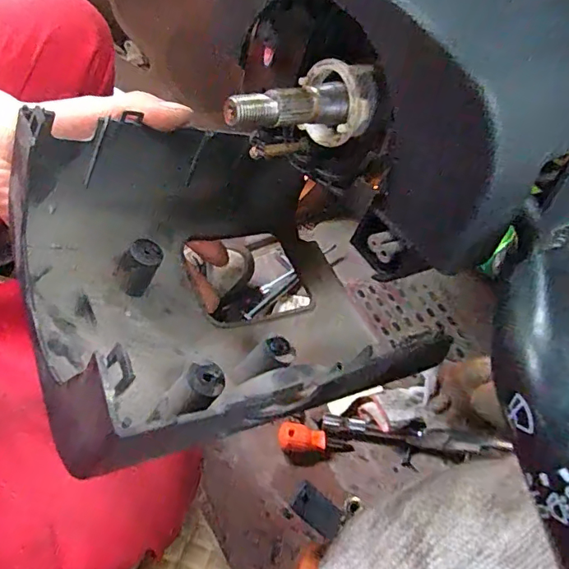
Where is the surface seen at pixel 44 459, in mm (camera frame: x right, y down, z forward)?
(-130, 92, 262)

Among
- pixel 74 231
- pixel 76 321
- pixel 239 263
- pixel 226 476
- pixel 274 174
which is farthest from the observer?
pixel 239 263

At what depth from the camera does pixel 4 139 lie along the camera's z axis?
0.28 meters

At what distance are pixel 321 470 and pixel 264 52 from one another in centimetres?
56.6

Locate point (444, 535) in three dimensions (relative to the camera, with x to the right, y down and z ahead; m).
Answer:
(0.046, 0.073, 0.166)

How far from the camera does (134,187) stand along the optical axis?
29.6cm

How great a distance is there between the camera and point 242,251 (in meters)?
0.76

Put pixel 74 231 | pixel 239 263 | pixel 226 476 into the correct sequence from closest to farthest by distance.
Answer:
1. pixel 74 231
2. pixel 226 476
3. pixel 239 263

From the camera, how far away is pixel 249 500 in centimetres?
63.2

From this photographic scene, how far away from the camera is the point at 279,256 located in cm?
83.8

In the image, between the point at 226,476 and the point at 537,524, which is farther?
the point at 226,476

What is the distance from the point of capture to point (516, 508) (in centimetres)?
16.0

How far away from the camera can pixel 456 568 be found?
0.16 metres

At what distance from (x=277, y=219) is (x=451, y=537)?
0.790 ft

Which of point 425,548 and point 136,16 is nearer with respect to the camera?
point 425,548

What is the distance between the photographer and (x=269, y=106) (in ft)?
0.57

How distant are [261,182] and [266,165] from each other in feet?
0.04

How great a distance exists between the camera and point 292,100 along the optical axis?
17.6 cm

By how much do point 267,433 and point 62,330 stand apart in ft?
1.57

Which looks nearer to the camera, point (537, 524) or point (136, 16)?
point (537, 524)

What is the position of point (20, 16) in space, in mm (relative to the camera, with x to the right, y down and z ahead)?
(-267, -272, 429)

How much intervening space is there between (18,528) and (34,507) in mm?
13

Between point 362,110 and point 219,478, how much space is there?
1.837ft
